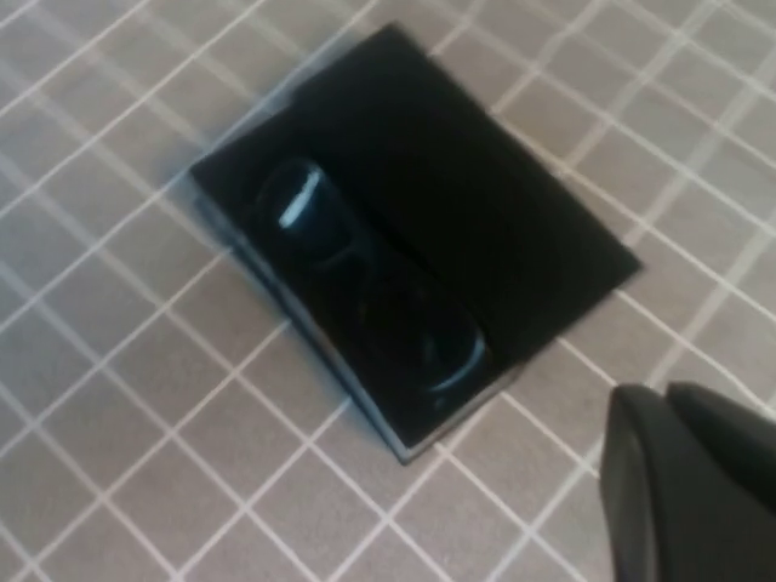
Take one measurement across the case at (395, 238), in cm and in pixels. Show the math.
Real size ≈ 13.3 cm
Opposite edges: (293, 321), (516, 142)
Apparent size = √((516 − 293)² + (321 − 142)²) = 286 px
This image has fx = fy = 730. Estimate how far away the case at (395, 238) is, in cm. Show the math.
Distance = focal length × real size ÷ apparent size = 730 × 13.3 ÷ 286 = 33.9 cm
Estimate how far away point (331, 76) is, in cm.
36.2
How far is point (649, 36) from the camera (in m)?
0.41
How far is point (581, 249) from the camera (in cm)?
32.1
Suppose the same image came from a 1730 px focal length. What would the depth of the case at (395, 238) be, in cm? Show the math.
Distance = focal length × real size ÷ apparent size = 1730 × 13.3 ÷ 286 = 80.5 cm
